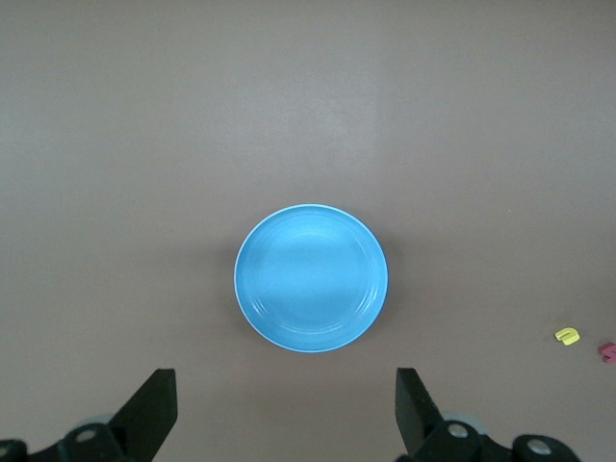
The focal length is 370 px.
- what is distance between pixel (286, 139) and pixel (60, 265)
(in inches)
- 13.9 in.
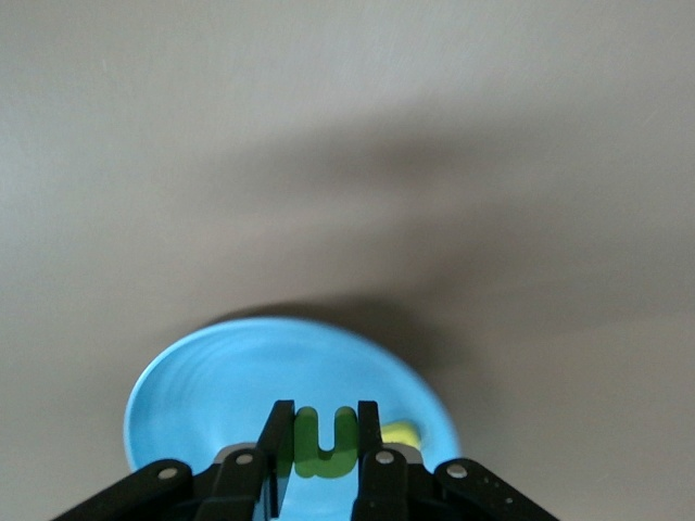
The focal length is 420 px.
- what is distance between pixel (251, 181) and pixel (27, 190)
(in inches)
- 4.9 in.
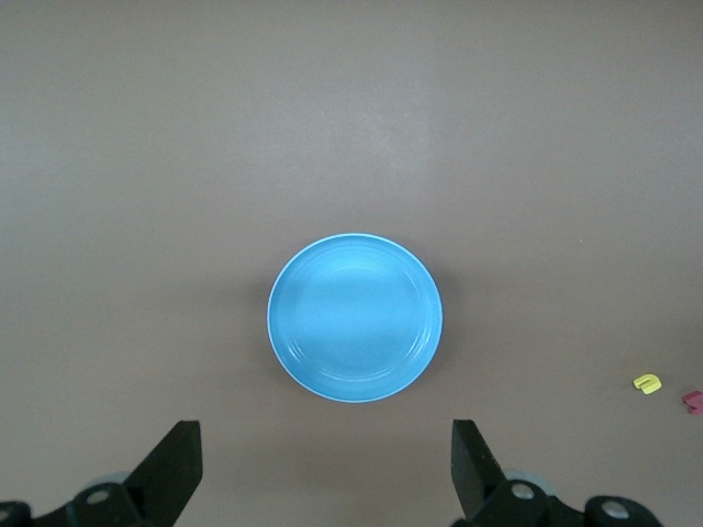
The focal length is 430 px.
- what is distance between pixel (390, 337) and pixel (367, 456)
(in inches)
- 6.3 in.
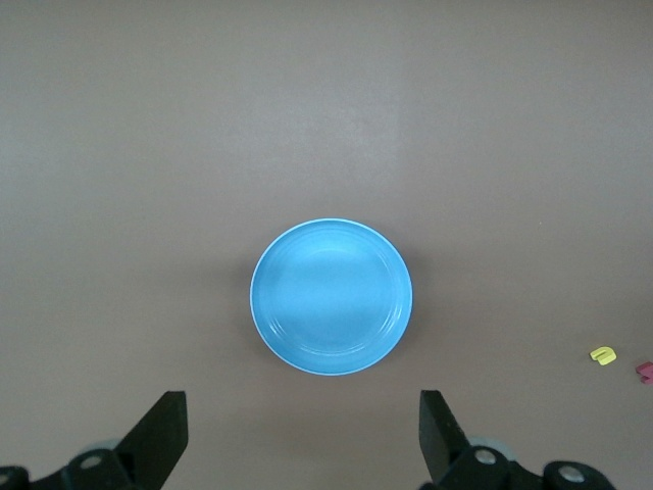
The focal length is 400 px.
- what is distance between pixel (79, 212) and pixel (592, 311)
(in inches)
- 26.3 in.
